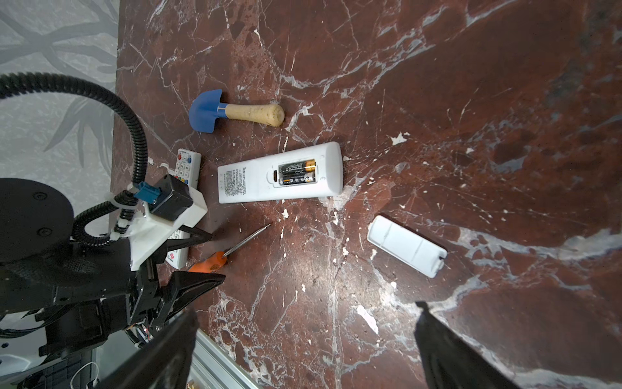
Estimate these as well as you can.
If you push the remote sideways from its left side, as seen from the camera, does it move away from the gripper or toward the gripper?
Toward the gripper.

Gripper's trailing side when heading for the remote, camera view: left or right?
Right.

